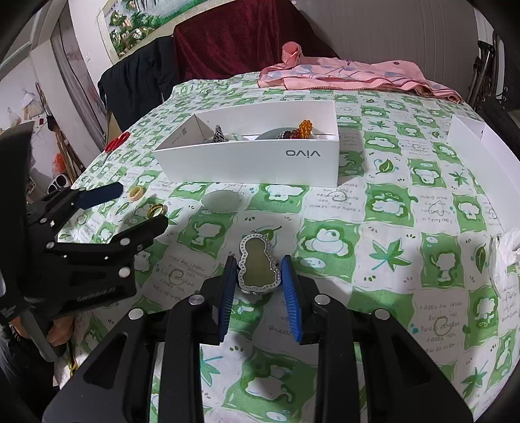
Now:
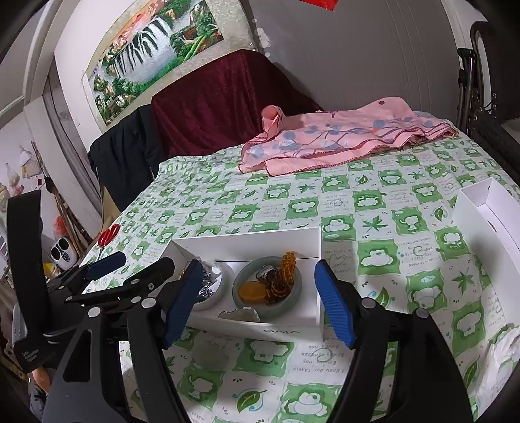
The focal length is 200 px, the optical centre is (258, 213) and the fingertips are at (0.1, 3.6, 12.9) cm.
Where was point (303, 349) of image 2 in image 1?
[318, 191]
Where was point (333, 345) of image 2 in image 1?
[347, 189]
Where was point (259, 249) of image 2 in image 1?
[276, 121]
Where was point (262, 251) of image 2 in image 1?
[279, 124]
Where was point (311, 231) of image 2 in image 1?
[327, 104]
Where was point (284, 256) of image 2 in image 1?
[302, 122]
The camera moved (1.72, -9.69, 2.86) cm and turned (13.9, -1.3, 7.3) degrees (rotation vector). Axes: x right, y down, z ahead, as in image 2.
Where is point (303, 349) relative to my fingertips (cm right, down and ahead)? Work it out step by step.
Same point in image 1: (318, 191)
Lens distortion: too large to triangulate
Depth: about 13.2 cm
Right of the camera: about 3.7 cm
Down from the camera: about 11.0 cm
From the fingertips = (right, down, depth) - fingertips = (3.7, 11.0, 13.2) - (0.1, 3.6, 12.9) = (3.6, 7.4, 0.3) cm
Would closing now pinch that exact spot? no
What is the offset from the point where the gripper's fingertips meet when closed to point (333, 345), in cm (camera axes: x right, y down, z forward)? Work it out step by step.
Same point in image 1: (347, 189)
Lens distortion: too large to triangulate
Depth: about 12.5 cm
Right of the camera: about 6.0 cm
Down from the camera: about 10.5 cm
From the fingertips = (right, down, depth) - fingertips = (6.0, 10.5, 12.5) - (0.1, 3.6, 12.9) = (5.9, 6.9, -0.4) cm
Would closing now pinch that exact spot? no
